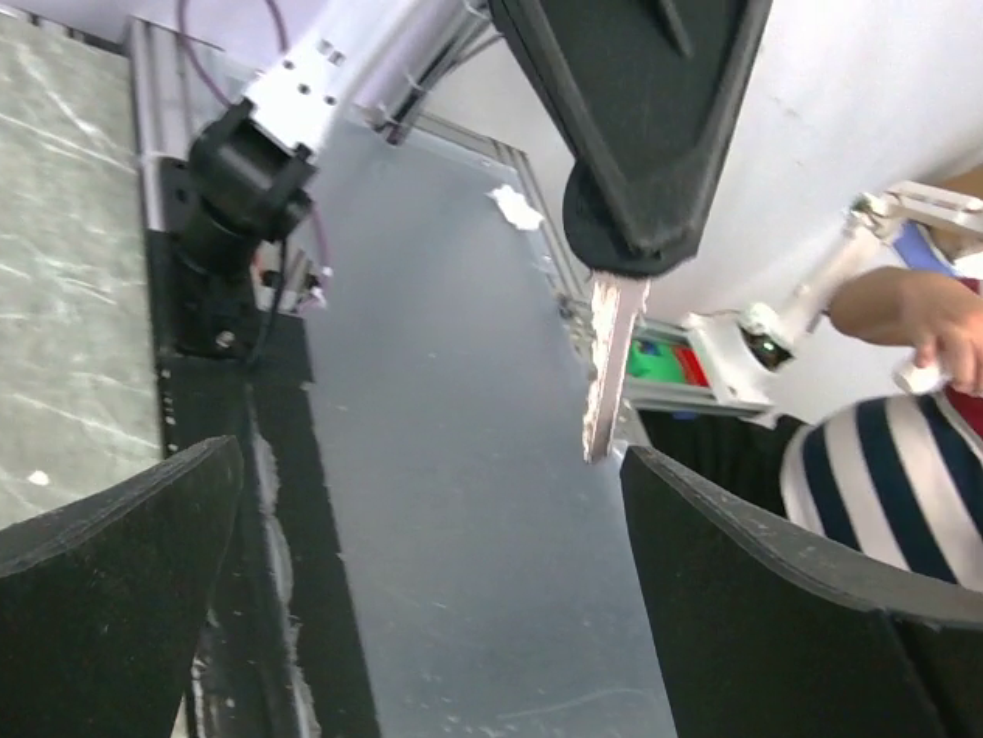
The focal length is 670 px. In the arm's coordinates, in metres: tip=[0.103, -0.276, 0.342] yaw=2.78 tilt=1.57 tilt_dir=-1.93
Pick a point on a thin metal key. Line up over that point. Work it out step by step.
Thin metal key: pixel (620, 291)
Going straight down, the gripper lands at: (109, 726)
Error right in the image ≈ 0.009 m
Error up in the image ≈ 0.011 m
Image right, in the arm's axes = (cos(yaw), sin(yaw)) = (cos(2.78), sin(2.78)) = (-0.935, 0.354)
Image up, in the arm's axes = (-sin(yaw), cos(yaw)) = (-0.354, -0.935)
Move = error right × image right + error up × image up = 0.009 × (-0.935, 0.354) + 0.011 × (-0.354, -0.935) = (-0.012, -0.007) m
Goal = tip + move = (0.103, -0.276) + (-0.012, -0.007) = (0.091, -0.283) m
Distance to move = √((-0.012)² + (-0.007)²) = 0.014 m
Lined up before moving (within 0.02 m)? 0.014 < 0.02, so yes
